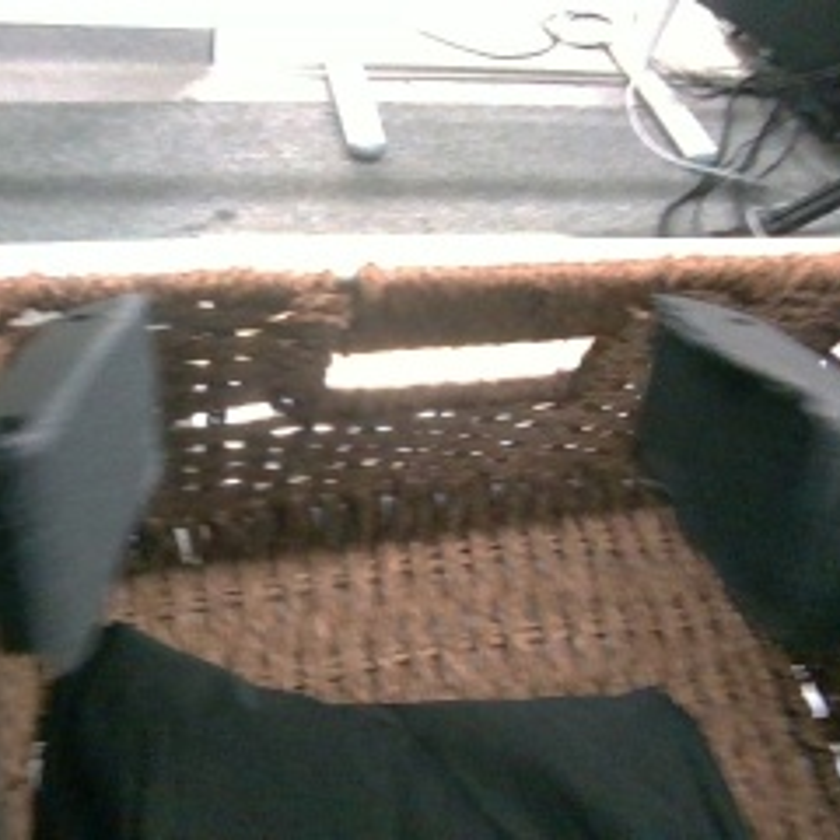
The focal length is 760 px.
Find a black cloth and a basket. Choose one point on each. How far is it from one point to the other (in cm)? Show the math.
Black cloth: at (194, 754), depth ≈ 20.7 cm
Basket: at (411, 544), depth ≈ 26.5 cm
Offset across the image ≈ 8.0 cm
Depth offset = 26.5 - 20.7 = 5.8 cm
Total distance = √(offset across the image² + depth offset²) = √(8.0² + 5.8²) = 9.9 cm
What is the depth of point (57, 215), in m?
1.242
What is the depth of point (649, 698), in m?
0.241
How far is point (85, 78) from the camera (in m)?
1.458
